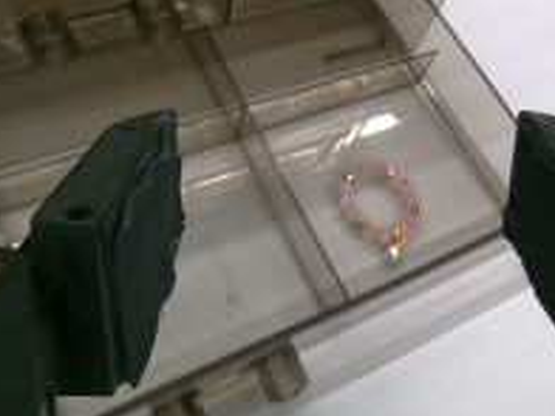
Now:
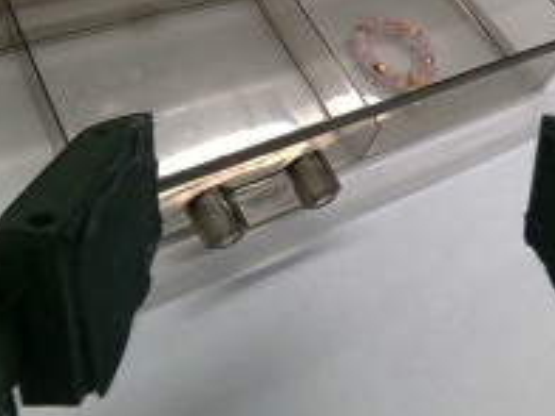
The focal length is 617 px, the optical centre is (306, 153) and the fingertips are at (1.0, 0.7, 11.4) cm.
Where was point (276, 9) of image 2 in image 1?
[259, 157]
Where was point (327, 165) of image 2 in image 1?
[297, 360]
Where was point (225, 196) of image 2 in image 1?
[190, 406]
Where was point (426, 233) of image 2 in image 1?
[401, 409]
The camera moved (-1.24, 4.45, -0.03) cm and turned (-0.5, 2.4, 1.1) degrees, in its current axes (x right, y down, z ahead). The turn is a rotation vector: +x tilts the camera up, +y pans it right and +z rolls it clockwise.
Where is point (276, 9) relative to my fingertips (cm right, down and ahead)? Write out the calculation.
Same point in image 1: (259, 157)
Lens distortion: small
Corrected for the turn = (259, 157) rotated by (0.5, -2.4, -1.1) degrees = (233, 153)
Parallax in y = 153 − 9 = 144 px
Pixels from centre = 153 − 153 = 0 px
Depth = (focal length × move down − pixels from centre × move ahead) / parallax = (617 × 4.45 − 0 × (-0.03)) / 144 = (2745.65 − 0) / 144 = 2745.65 / 144 = 19.1 cm
Right of the camera = (x − centre x) × depth / focal length = (276 − 306) × 19.1 / 617 = -0.9 cm
Down from the camera = (y − centre y) × depth / focal length = (9 − 153) × 19.1 / 617 = -4.5 cm
Offset = (right, down, depth) − fingertips = (-0.9, -4.5, 19.1) − (1.0, 0.7, 11.4) = (-1.9, -5.2, 7.7) cm
Between the fingers? no
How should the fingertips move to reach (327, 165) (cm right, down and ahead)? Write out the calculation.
Same point in image 1: (297, 360)
Lens distortion: small
Corrected for the turn = (297, 360) rotated by (0.5, -2.4, -1.1) degrees = (275, 355)
Parallax in y = 355 − 165 = 190 px
Pixels from centre = 355 − 153 = 202 px
Depth = (focal length × move down − pixels from centre × move ahead) / parallax = (617 × 4.45 − 202 × (-0.03)) / 190 = (2745.65 − (-6.06)) / 190 = 2751.71 / 190 = 14.5 cm
Right of the camera = (x − centre x) × depth / focal length = (327 − 306) × 14.5 / 617 = 0.5 cm
Down from the camera = (y − centre y) × depth / focal length = (165 − 153) × 14.5 / 617 = 0.3 cm
Offset = (right, down, depth) − fingertips = (0.5, 0.3, 14.5) − (1.0, 0.7, 11.4) = (-0.5, -0.4, 3.1) cm
Between the fingers? no
